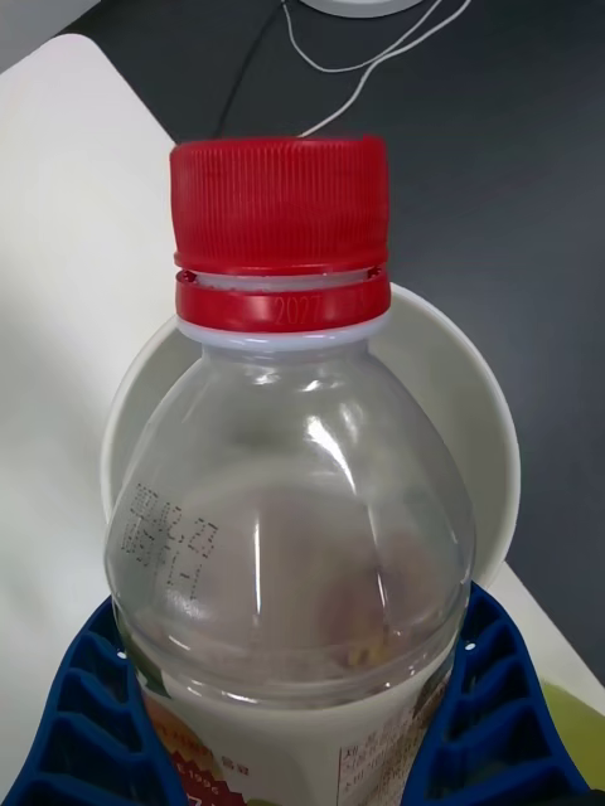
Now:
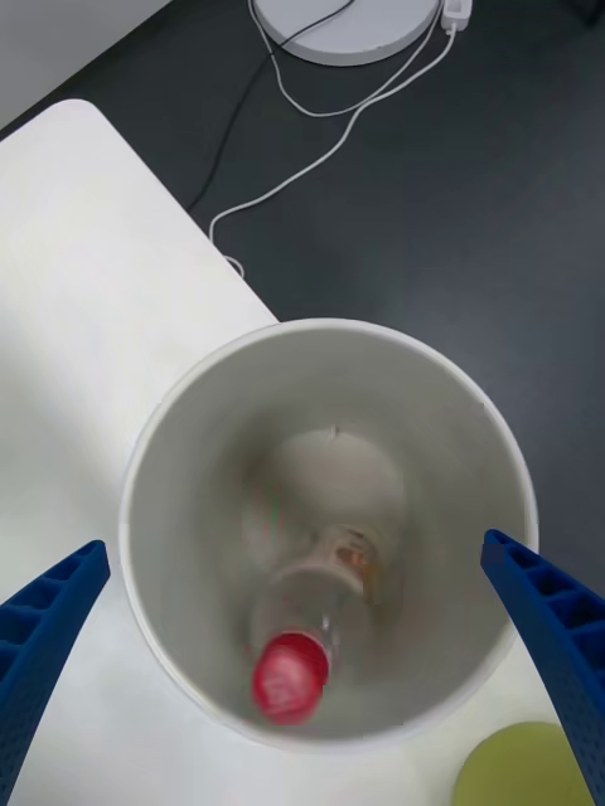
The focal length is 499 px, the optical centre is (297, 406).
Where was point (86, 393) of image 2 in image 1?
[81, 337]
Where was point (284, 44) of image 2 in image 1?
out of view
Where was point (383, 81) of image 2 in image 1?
[398, 36]
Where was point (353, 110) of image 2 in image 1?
[366, 66]
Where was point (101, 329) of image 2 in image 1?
[97, 273]
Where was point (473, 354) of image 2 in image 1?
[475, 323]
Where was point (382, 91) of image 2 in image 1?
[396, 46]
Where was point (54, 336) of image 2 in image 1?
[50, 279]
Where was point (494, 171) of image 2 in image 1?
[508, 136]
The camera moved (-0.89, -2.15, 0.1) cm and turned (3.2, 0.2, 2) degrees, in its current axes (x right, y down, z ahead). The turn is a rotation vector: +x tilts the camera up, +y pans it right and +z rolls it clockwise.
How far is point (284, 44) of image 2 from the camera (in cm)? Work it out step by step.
In image 1: out of view, so can't triangulate
Estimated depth ≈ 144.5 cm
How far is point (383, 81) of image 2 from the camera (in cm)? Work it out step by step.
In image 1: (398, 36)
Lens distortion: too large to triangulate
Estimated depth ≈ 142.3 cm
